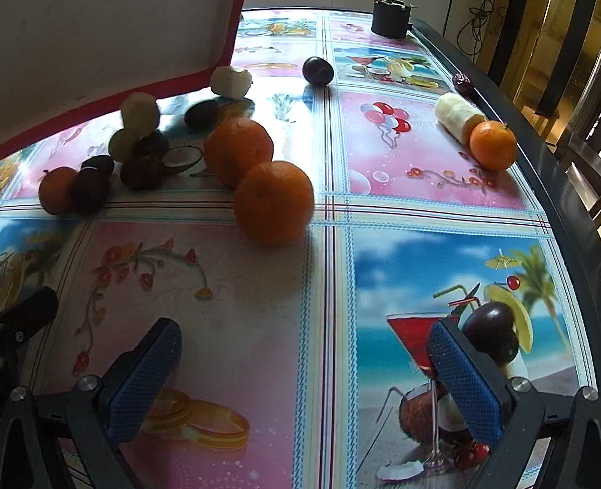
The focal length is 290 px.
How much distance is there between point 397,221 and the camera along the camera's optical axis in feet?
0.481

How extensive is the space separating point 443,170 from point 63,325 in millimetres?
243

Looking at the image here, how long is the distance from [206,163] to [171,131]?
0.219ft

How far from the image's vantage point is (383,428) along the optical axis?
0.091m

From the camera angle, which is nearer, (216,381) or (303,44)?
(216,381)

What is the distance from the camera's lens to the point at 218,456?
0.274 feet

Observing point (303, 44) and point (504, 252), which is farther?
point (303, 44)

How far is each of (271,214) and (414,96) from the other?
0.203 meters

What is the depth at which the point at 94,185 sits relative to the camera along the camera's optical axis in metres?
0.142

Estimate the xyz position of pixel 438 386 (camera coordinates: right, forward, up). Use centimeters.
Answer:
(5.5, 9.9, -5.7)

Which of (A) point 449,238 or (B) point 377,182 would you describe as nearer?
(A) point 449,238

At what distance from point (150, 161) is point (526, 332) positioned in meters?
0.226

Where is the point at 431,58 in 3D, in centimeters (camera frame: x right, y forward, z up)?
(17.6, 30.7, 25.0)

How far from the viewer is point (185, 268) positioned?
0.132m

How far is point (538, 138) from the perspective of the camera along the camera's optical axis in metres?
0.198

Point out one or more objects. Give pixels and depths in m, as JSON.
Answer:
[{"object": "counter", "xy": [221, 306], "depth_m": 0.121}]

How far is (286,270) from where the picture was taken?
0.431ft

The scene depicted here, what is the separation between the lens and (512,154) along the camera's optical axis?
15.7cm
